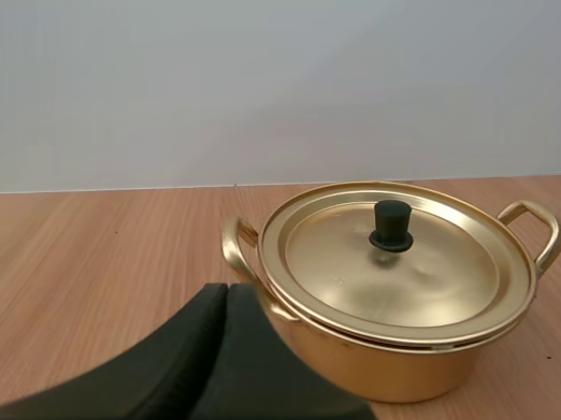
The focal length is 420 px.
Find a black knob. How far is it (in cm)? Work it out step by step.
Position in the image: (390, 235)
Edges: (390, 200), (390, 251)
Size in the image = 251 - 200 = 51 px
Physical size ≈ 3.2 cm
Distance from the camera = focal length × physical size / size in the image = 420 × 3.2 / 51 = 26.4 cm
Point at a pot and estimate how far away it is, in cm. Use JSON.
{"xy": [388, 283], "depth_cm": 24.0}
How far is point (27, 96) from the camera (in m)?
0.44
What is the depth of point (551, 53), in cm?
44.8
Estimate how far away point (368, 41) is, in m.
0.43
